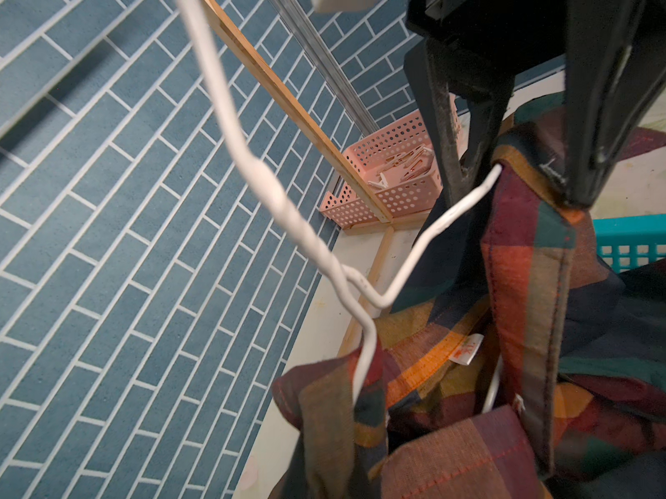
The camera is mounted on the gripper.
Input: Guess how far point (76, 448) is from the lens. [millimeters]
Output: 363 millimeters
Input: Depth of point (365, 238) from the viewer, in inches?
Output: 24.7 inches
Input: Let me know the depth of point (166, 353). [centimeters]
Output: 44.7 centimeters
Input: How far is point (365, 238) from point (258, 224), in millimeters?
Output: 233 millimeters
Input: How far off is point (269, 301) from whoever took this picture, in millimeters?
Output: 578 millimeters
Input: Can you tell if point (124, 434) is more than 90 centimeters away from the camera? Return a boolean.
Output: False
